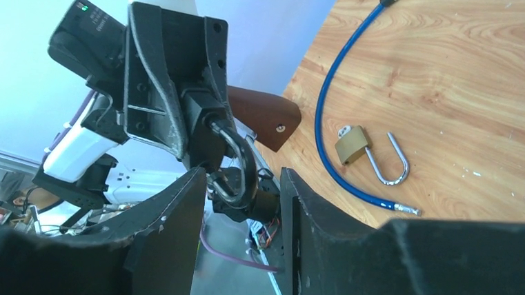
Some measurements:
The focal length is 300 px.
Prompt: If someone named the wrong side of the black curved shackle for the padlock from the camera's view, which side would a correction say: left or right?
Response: right

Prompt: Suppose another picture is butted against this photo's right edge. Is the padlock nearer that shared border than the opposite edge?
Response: yes

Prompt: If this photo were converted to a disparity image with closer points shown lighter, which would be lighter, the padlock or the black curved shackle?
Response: the black curved shackle

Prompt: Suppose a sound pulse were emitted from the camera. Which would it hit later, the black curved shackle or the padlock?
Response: the padlock

